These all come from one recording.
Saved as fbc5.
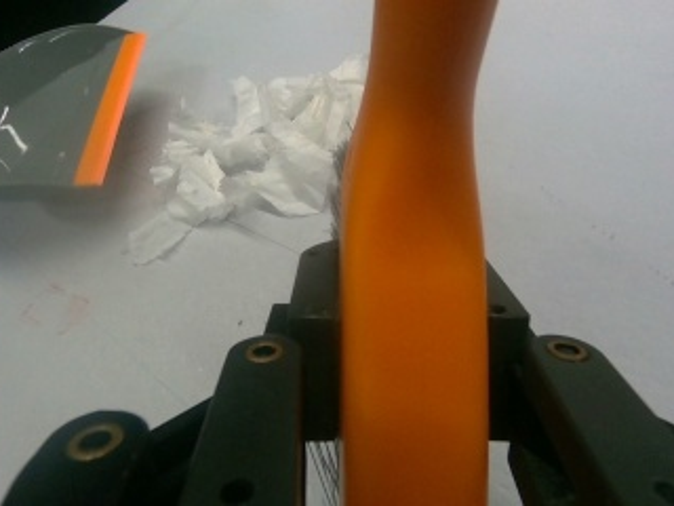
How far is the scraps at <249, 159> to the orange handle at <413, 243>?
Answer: about 22.6cm
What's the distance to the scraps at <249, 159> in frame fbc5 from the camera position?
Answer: about 28.1cm
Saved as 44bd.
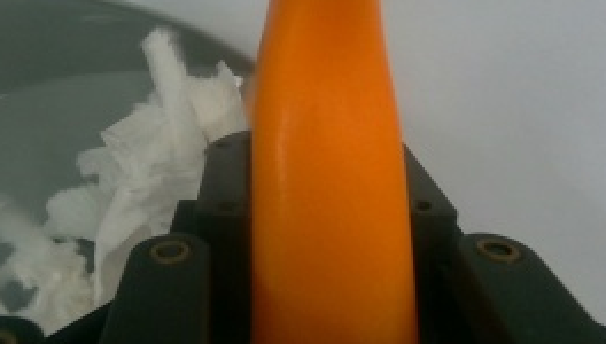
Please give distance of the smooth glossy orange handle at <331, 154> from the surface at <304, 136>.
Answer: about 0.5cm
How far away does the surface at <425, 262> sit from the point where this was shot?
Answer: about 8.3cm
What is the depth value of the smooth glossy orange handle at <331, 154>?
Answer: about 7.6cm
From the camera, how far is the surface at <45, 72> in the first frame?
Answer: about 36.3cm
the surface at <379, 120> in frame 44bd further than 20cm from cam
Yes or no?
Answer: no
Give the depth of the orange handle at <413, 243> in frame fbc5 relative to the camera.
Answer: about 7.2cm
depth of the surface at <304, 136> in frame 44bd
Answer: about 7.8cm
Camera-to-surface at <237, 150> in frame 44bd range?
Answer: about 10.4cm
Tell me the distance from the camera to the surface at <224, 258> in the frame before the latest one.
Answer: about 26.2cm
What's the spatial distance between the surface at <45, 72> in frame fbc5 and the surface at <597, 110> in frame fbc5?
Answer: about 39.5cm
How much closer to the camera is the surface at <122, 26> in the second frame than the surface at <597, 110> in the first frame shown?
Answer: 7.4cm
